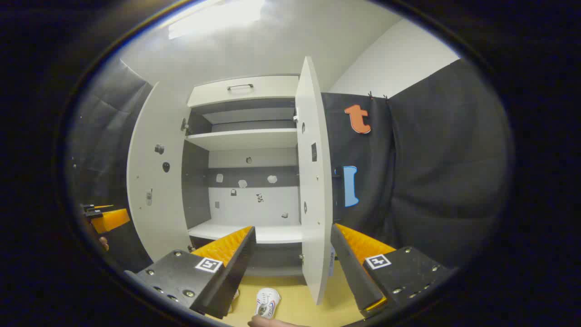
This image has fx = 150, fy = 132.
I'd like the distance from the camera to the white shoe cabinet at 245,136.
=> 21.9 inches
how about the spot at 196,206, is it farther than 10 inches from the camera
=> yes
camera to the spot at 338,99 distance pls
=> 41.0 inches
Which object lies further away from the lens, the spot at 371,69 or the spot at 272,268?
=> the spot at 371,69
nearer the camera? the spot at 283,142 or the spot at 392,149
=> the spot at 283,142
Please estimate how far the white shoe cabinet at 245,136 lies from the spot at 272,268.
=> 25.6 inches
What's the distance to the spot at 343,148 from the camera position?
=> 38.3 inches
